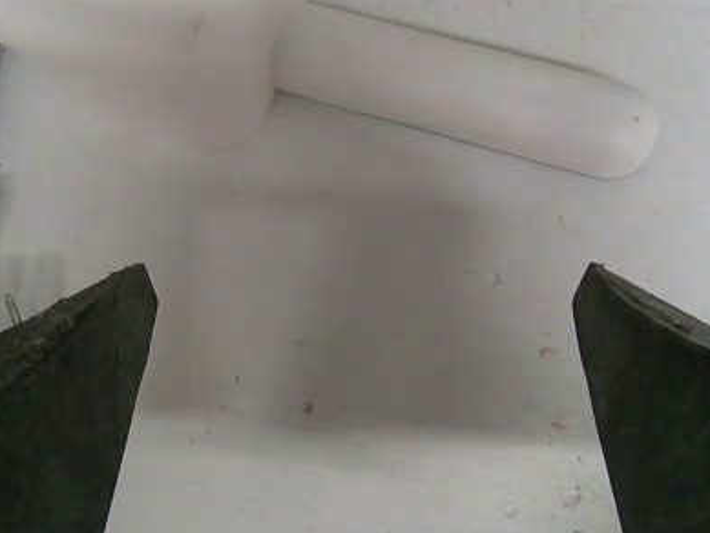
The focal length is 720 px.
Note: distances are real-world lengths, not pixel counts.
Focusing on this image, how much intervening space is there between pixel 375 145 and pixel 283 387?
68 mm

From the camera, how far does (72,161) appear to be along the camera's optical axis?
198mm

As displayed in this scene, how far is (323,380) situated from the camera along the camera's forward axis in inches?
7.19

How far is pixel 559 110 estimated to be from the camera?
180 millimetres

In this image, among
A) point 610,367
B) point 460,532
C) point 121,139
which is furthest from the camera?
point 121,139

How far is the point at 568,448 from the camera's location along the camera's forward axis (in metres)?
0.176

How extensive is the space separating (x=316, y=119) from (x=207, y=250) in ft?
0.154

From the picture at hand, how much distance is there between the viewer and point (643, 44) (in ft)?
0.637

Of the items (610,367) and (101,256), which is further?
(101,256)

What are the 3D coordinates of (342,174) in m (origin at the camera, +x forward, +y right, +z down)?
(0.192, -0.004, -0.025)

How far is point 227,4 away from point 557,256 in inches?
4.04

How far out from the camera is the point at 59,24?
16.3cm

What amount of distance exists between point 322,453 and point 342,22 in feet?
0.364

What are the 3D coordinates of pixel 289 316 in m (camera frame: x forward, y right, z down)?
(0.186, -0.017, 0.013)

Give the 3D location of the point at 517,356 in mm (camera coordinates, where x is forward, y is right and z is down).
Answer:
(181, 40, 22)

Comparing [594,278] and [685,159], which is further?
[685,159]

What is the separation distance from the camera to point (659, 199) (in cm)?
18.6

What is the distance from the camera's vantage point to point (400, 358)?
18.2 centimetres

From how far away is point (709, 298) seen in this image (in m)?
0.180

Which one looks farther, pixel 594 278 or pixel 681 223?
pixel 681 223

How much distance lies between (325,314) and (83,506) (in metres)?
0.085

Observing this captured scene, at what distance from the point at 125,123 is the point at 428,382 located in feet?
0.361

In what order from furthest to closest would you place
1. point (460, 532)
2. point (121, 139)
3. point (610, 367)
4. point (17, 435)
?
1. point (121, 139)
2. point (460, 532)
3. point (610, 367)
4. point (17, 435)
